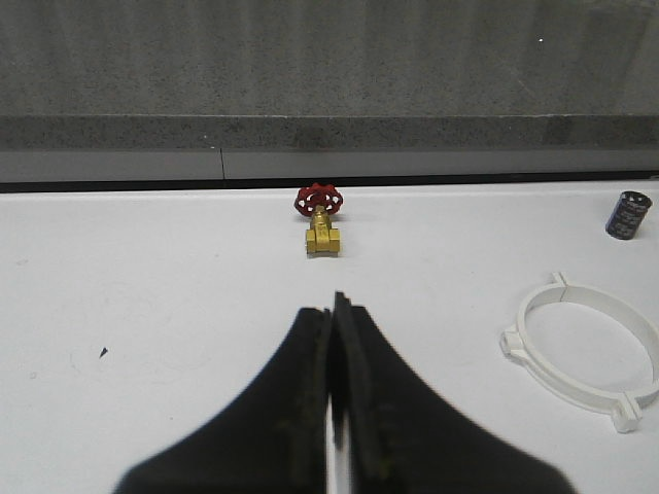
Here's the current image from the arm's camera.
Prompt: Is pixel column 262, row 428 set back farther from the camera than pixel column 464, row 92?
Response: No

Prompt: Roughly how much farther back than pixel column 526, row 302 is pixel column 323, row 96? (Unit: cm) Tell me briefly.
Response: 13 centimeters.

Prompt: If you stretched a string from pixel column 323, row 96 straight to pixel column 610, row 345, how long would it be? (Unit: cm) Tell me briefly.
Response: Straight line: 38 centimeters.

Prompt: What's the depth to pixel column 610, row 345? (Unit: cm) Tell me briefly.
Response: About 44 centimeters from the camera.

